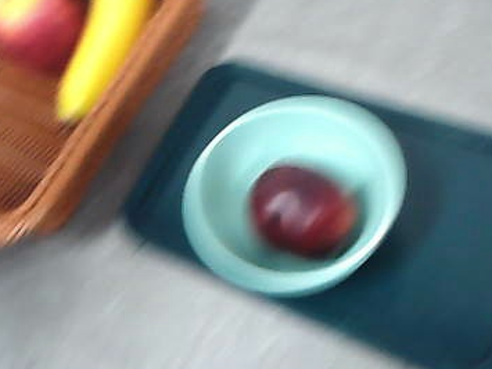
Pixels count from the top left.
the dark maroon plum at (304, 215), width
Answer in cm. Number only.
6.1
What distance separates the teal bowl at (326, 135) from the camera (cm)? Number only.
38.6
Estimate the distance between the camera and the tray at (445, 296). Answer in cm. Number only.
36.4
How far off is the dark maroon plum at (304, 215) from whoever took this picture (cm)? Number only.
34.9
